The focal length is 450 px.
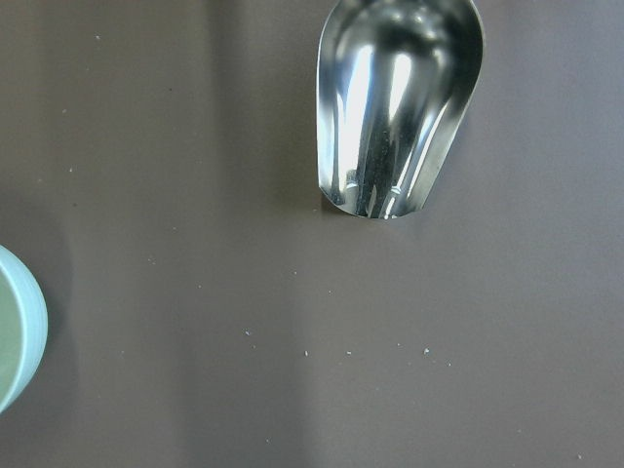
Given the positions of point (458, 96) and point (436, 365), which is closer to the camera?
point (458, 96)

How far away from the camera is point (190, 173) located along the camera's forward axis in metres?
0.315

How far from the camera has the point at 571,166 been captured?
299 millimetres

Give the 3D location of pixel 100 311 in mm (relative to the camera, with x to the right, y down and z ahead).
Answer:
(-150, 56, 319)

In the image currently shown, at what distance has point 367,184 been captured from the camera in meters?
0.295

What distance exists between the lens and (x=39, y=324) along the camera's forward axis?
286 mm

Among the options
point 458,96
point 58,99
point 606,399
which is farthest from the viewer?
point 58,99

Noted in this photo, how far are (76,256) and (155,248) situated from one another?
0.190 ft

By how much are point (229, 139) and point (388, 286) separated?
0.149m

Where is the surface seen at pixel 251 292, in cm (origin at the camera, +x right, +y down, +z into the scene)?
(-4.3, 4.2, 31.3)

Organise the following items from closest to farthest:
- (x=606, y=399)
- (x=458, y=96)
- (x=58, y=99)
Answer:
(x=458, y=96) → (x=606, y=399) → (x=58, y=99)

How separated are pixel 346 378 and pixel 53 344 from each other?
21.0 cm

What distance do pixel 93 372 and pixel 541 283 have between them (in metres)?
0.316

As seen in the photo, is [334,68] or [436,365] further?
[436,365]

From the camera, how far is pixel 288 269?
1.021 ft

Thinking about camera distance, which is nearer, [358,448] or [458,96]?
[458,96]

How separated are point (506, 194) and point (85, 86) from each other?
0.302 metres

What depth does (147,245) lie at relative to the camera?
12.48 inches

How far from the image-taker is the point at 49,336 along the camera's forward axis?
32.2 cm

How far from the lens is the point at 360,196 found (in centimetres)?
29.8

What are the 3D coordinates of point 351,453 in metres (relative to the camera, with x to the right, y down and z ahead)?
(0.026, 0.152, 0.308)

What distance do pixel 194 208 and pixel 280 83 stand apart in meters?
0.105

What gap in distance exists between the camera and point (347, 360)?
0.309 metres
